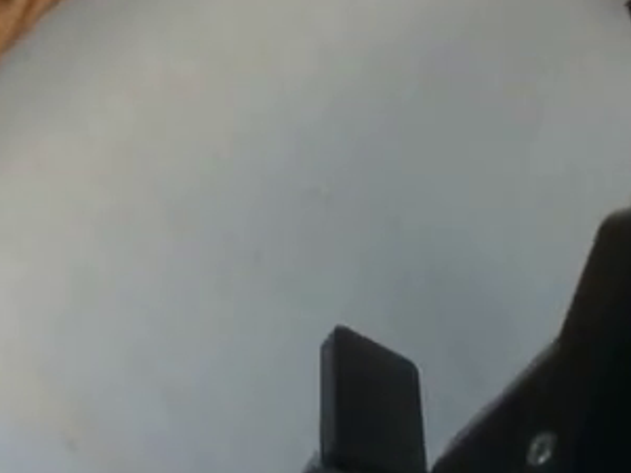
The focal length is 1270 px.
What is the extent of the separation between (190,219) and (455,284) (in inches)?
3.16

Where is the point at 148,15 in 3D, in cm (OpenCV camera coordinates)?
(-4.2, -5.5, 32.9)

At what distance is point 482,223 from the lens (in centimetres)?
36.5

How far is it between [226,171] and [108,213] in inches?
1.44

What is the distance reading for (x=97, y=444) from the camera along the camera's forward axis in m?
0.416

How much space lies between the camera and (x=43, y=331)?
1.272 ft

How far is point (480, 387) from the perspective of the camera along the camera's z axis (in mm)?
400

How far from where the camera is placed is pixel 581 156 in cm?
35.2

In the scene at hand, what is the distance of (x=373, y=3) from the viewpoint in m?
0.327

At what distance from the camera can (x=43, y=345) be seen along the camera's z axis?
391 millimetres

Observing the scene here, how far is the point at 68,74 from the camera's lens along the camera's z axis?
0.338 metres

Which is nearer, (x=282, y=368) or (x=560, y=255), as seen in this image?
(x=560, y=255)

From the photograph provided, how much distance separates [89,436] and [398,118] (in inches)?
5.99

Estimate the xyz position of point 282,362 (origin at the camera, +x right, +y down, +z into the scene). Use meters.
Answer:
(-0.010, 0.039, 0.395)

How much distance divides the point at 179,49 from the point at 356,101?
0.048m

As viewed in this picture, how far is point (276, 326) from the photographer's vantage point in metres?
0.387

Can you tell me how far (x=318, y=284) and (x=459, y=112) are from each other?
6.8 cm

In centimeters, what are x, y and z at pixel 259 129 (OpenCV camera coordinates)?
(-1.5, -2.9, 34.7)

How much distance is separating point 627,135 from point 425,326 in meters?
0.083
